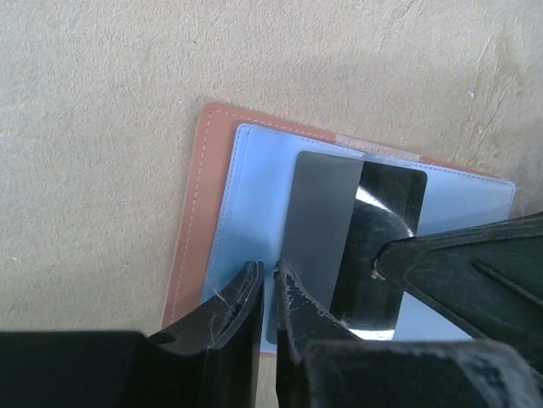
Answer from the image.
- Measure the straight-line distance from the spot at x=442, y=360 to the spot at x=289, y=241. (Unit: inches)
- Approx. 5.0 inches
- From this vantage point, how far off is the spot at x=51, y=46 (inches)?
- Approx. 4.8 inches
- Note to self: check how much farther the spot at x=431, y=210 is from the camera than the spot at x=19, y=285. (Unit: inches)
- Approx. 1.8 inches
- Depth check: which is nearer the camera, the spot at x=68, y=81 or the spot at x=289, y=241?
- The spot at x=68, y=81
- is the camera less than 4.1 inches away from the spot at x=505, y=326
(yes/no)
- No
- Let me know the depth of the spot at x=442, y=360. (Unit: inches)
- Approx. 1.2 inches
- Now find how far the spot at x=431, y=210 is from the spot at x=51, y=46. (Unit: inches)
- Approx. 6.7 inches
